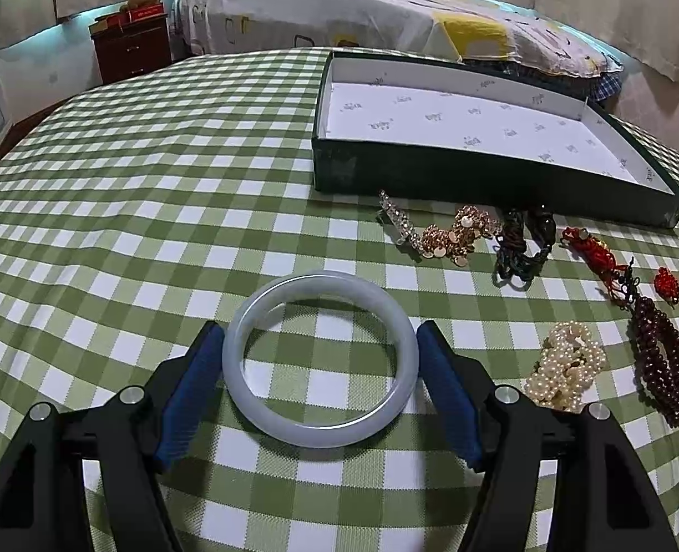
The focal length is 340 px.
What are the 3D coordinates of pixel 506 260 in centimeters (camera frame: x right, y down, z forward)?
(8.5, -0.6, 15.9)

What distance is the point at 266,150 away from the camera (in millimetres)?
225

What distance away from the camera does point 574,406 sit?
10.3 cm

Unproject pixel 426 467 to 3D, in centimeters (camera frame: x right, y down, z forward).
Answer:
(3.1, 6.7, 10.3)

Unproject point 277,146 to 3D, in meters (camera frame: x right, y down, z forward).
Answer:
(-0.044, -0.092, 0.229)

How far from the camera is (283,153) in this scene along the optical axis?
0.223 m

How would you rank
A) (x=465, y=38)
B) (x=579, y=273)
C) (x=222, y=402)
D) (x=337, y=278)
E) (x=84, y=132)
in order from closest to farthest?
(x=222, y=402), (x=337, y=278), (x=579, y=273), (x=84, y=132), (x=465, y=38)

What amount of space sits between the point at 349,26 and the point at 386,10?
0.375 feet

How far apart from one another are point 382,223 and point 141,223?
0.449 feet

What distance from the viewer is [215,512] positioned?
0.289 feet

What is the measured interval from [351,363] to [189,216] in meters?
0.121

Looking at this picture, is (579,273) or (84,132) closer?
(579,273)

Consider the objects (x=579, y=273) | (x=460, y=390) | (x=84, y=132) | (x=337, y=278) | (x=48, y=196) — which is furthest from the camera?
(x=84, y=132)

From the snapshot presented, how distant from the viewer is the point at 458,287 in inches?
6.11

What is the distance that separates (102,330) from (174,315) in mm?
37

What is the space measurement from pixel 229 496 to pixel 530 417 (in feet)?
0.305

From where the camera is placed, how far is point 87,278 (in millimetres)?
142

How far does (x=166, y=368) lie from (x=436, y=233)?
13.6 centimetres

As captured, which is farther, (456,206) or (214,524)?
(456,206)

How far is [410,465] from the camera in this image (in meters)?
0.104

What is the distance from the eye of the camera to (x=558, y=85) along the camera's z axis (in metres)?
0.764

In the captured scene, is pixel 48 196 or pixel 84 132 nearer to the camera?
pixel 48 196

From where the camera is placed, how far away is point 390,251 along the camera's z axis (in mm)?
168
